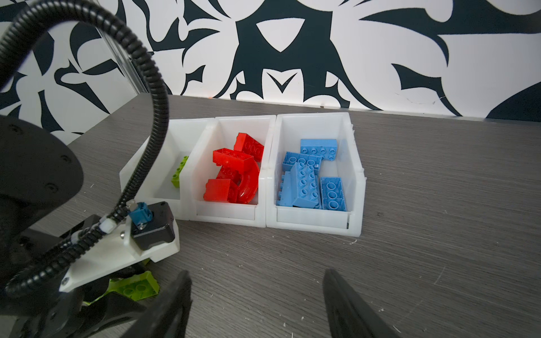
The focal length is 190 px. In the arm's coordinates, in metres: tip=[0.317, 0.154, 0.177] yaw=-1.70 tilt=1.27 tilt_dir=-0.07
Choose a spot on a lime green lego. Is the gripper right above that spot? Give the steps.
Lime green lego: at (173, 182)
Going straight down, the gripper lands at: (284, 332)
Gap right in the picture ≈ -0.186 m
Gap up in the picture ≈ 0.212 m
Picture right, in the arm's axes = (cos(yaw), sin(yaw)) = (cos(-1.70), sin(-1.70)) = (-0.129, -0.992)
Picture up, in the arm's axes = (-sin(yaw), cos(yaw)) = (0.992, -0.129)
Move = gap right · picture right + gap up · picture up = -0.186 · (-0.129, -0.992) + 0.212 · (0.992, -0.129) = (0.234, 0.157) m
Goal = tip + move = (0.317, 0.154) + (0.234, 0.157) = (0.551, 0.311) m
Length of the move = √(0.234² + 0.157²) = 0.282 m
Lined up (within 0.02 m)? 0.282 ≥ 0.02, so no
